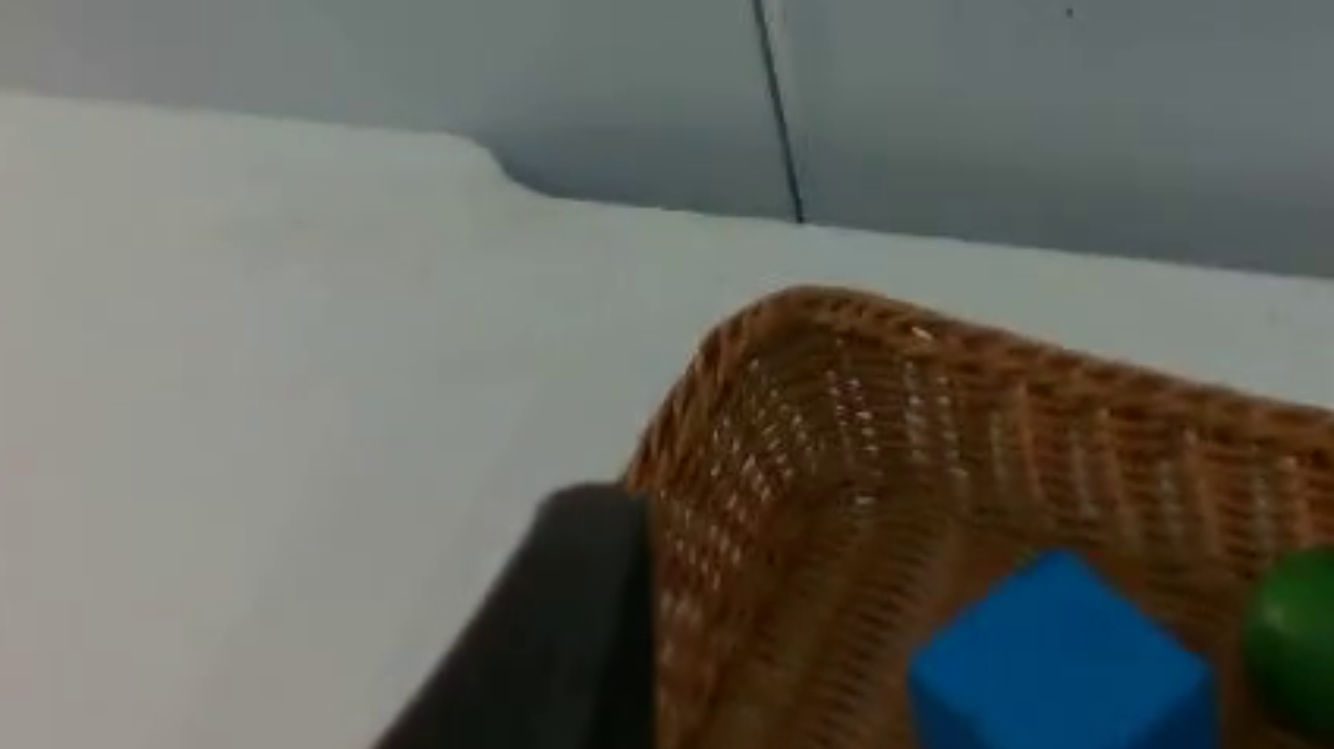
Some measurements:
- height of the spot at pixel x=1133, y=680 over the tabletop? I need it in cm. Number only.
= 6.9
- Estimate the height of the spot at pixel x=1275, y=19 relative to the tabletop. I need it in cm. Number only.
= 8.4
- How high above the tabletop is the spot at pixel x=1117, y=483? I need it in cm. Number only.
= 4.0
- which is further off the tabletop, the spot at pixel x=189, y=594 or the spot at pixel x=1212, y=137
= spot at pixel x=1212, y=137
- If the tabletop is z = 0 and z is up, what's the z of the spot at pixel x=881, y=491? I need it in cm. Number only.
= 1.7
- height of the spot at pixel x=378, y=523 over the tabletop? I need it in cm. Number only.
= 0.0
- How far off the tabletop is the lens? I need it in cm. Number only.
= 43.8
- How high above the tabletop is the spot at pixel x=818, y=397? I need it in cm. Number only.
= 4.5
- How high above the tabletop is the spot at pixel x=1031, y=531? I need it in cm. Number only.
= 1.8
